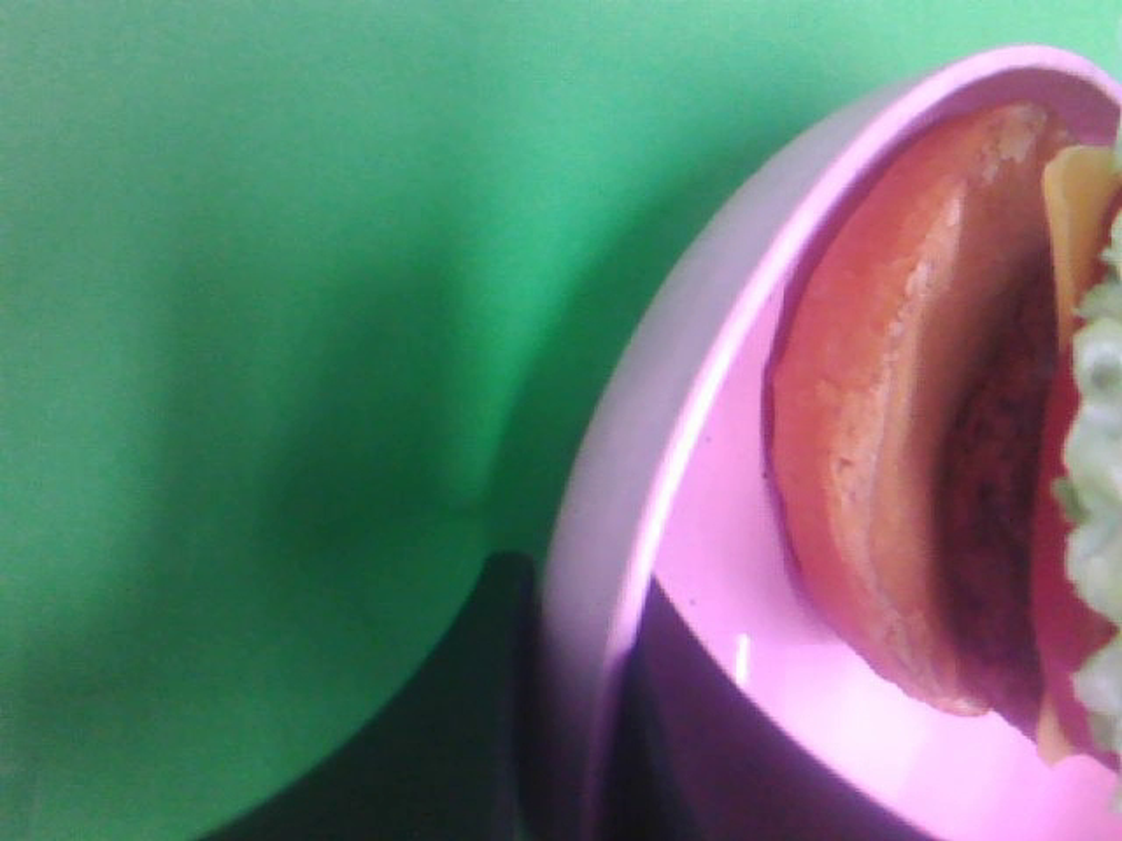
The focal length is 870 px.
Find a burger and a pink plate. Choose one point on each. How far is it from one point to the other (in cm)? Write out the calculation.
Burger: at (912, 473), depth ≈ 12.5 cm
Pink plate: at (686, 524), depth ≈ 12.7 cm
Difference across the image ≈ 3.2 cm
Depth difference = 12.7 - 12.5 = 0.2 cm
Distance = √(difference across the image² + depth difference²) = √(3.2² + 0.2²) = 3.2 cm
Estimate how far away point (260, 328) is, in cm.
11.2
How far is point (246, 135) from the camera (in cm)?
10.9
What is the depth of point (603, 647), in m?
0.09
